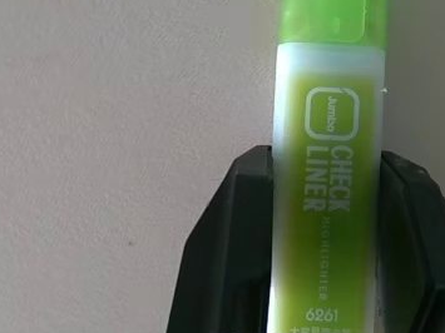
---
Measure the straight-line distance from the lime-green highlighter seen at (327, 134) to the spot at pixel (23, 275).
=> 81 mm
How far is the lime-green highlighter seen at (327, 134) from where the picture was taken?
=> 102 mm
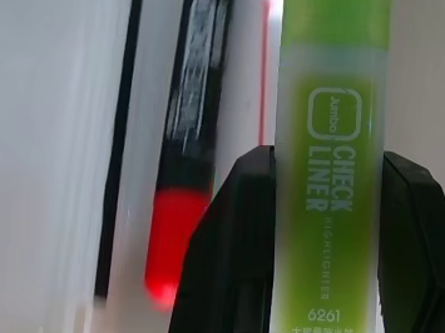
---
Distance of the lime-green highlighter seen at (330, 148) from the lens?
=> 101 mm
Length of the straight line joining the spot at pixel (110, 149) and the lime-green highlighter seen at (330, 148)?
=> 88 mm
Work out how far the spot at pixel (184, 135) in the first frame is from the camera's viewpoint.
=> 120 mm
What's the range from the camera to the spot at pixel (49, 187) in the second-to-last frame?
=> 127 mm
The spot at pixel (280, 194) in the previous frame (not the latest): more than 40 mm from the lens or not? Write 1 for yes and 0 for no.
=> 1
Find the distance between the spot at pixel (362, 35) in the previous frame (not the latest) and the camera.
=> 101 mm
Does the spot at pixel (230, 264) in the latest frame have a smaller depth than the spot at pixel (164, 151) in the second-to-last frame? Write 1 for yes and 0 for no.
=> 1
